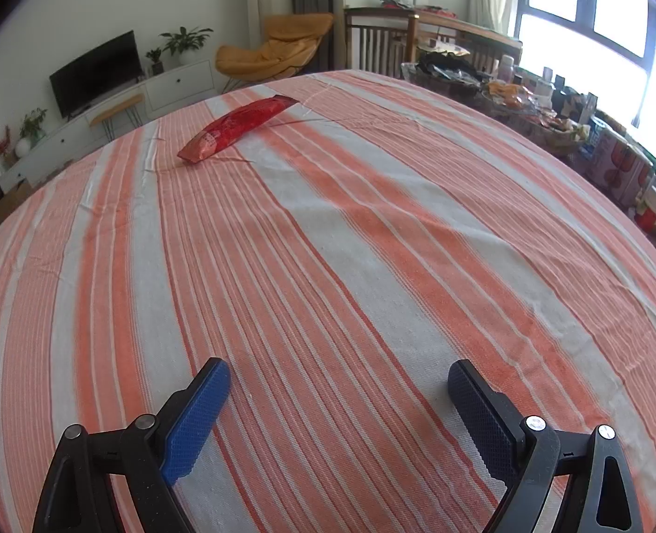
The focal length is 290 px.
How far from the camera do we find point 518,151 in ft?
0.81

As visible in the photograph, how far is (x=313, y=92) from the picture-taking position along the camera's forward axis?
1.191ft

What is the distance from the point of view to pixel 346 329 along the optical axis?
125 millimetres

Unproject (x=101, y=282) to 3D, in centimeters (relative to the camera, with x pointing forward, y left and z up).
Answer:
(15.1, 15.5, -0.8)

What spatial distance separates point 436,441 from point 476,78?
2.593 feet

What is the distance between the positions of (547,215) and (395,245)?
0.14 metres

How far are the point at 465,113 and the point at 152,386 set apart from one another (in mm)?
426

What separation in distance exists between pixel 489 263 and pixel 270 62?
1789mm

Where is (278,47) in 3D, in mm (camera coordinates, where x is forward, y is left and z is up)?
(1609, 365, 1596)

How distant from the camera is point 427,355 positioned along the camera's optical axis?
0.12 meters

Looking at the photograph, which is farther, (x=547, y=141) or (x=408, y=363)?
(x=547, y=141)

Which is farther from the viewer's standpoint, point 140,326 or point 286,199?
point 286,199

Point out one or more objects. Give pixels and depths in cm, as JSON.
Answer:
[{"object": "red snack packet", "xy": [237, 126], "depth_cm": 24.1}]

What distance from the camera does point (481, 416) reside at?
7.3cm

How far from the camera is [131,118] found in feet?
5.95

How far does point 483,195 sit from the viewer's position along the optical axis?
188 mm

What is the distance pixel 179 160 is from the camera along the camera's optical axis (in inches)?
9.78

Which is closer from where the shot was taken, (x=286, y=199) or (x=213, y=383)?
(x=213, y=383)
